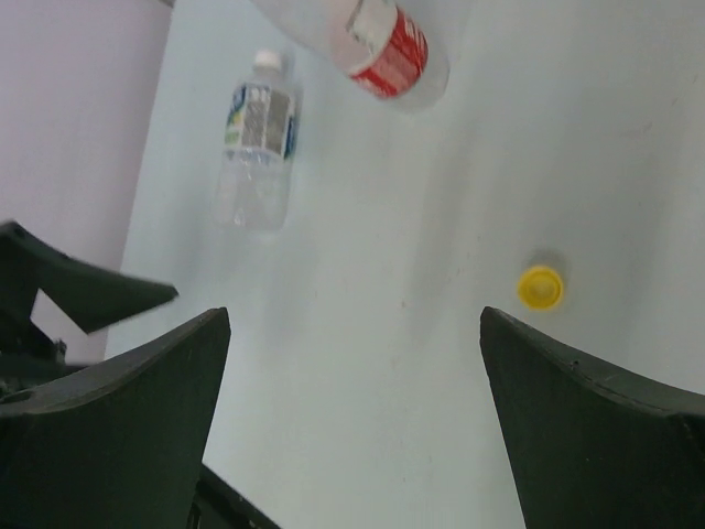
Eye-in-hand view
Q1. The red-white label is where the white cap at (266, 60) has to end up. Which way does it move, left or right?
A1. right

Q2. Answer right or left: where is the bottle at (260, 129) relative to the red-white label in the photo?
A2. left

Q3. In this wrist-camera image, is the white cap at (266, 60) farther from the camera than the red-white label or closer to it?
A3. farther

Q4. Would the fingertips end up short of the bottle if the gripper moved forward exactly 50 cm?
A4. no

